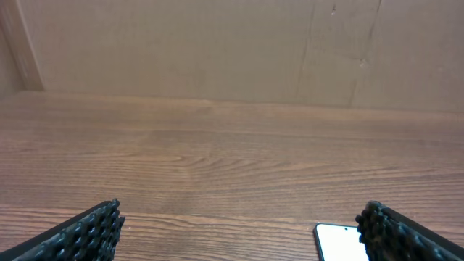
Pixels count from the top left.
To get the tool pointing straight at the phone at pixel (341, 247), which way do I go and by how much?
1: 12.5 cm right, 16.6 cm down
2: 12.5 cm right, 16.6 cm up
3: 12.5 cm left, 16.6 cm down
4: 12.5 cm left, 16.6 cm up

1

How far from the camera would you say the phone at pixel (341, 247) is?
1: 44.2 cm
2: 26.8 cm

2

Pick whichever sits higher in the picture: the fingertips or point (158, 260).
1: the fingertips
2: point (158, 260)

1

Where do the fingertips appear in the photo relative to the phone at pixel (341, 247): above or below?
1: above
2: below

1

